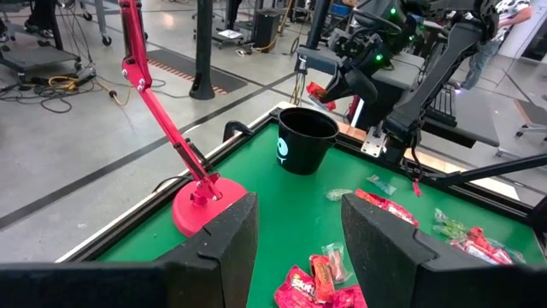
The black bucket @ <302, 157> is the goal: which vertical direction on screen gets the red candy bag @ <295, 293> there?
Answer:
up
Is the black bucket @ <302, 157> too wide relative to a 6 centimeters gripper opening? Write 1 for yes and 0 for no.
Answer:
1
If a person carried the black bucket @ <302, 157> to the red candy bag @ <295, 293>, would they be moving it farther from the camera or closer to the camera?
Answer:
closer
